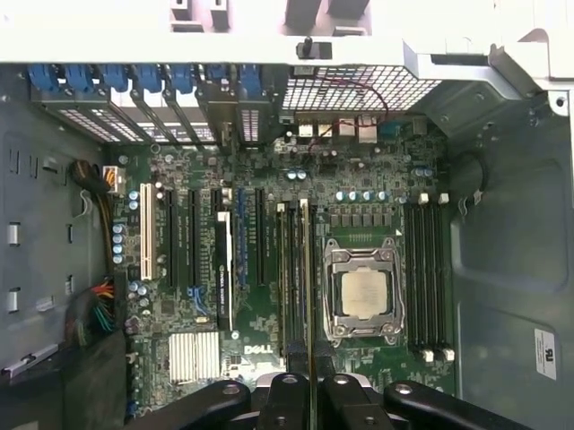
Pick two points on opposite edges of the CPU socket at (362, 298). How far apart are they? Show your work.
Actual span ≈ 8.2 cm
Edges: (361, 249), (364, 336)
Apparent span = √((364 - 361)² + (336 - 249)²) = 87 px
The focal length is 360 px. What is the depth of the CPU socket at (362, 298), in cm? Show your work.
Distance = focal length × actual span / apparent span = 360 × 8.2 / 87 = 33.9 cm
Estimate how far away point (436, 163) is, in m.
0.352
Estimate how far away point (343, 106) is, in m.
0.287
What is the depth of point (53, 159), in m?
0.244
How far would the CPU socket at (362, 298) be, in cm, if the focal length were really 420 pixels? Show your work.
Distance = focal length × actual span / apparent span = 420 × 8.2 / 87 = 39.6 cm
